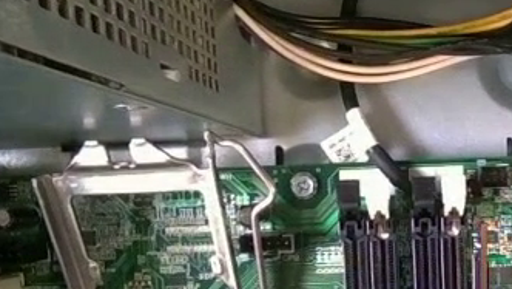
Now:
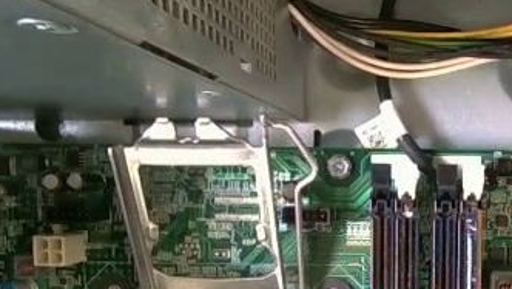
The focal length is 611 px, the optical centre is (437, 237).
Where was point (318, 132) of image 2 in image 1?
[280, 148]
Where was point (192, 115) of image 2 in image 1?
[125, 136]
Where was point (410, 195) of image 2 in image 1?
[384, 214]
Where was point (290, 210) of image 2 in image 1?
[249, 238]
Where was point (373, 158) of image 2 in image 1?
[342, 174]
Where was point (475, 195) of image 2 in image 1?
[458, 210]
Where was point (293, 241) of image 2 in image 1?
[256, 273]
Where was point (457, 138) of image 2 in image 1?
[435, 147]
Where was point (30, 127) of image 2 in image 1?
out of view
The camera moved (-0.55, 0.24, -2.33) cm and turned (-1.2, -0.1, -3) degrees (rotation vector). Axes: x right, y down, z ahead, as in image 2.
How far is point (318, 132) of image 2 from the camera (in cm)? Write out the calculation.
Same point in image 1: (280, 148)
Lens distortion: small
Without the rotation = (280, 148) rotated by (1.2, 0.1, 3) degrees = (286, 127)
Disparity in x = 286 - 318 = -32 px
Pixels from centre = 286 - 437 = -151 px
Depth = (focal length * move right - pixels from centre * move ahead) / disparity = (611 * (-0.55) - (-151) * (-2.33)) / (-32) = (-336.05 - 351.83) / (-32) = -687.88 / (-32) = 21.5 cm
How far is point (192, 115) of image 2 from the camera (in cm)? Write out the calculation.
Same point in image 1: (125, 136)
Lens distortion: small
Without the rotation = (125, 136) rotated by (1.2, 0.1, 3) degrees = (131, 107)
Disparity in x = 131 - 192 = -61 px
Pixels from centre = 131 - 437 = -306 px
Depth = (focal length * move right - pixels from centre * move ahead) / disparity = (611 * (-0.55) - (-306) * (-2.33)) / (-61) = (-336.05 - 712.98) / (-61) = -1049.03 / (-61) = 17.2 cm
